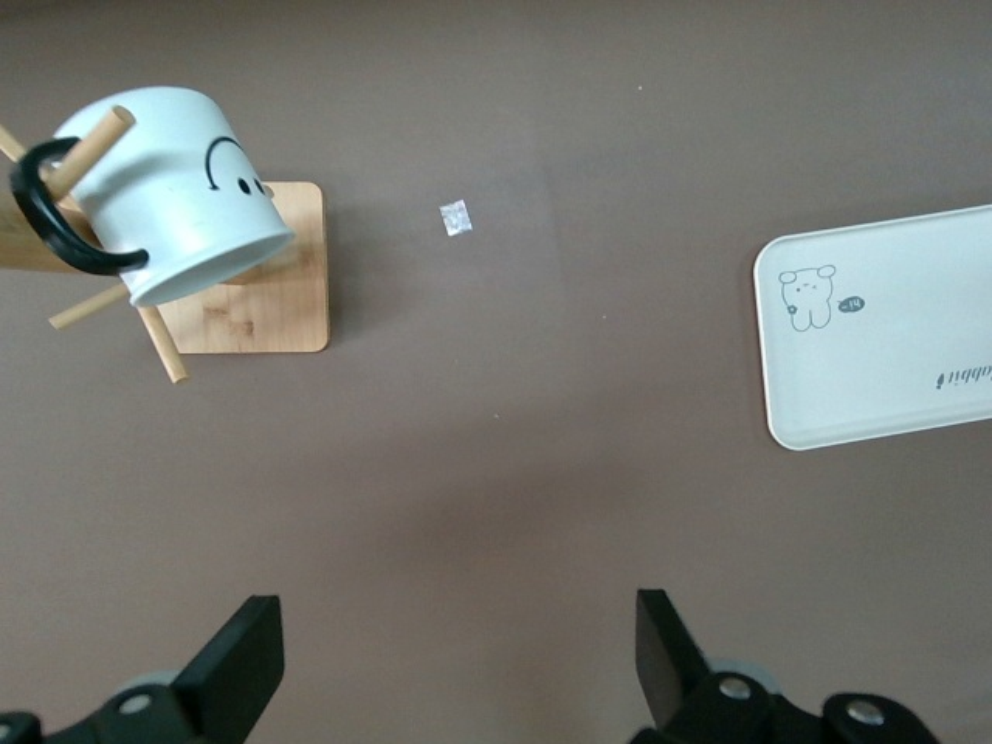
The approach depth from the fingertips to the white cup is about 13.6 centimetres.
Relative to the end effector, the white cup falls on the left.
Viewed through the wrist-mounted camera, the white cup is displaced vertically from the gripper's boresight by 14.0 centimetres up.
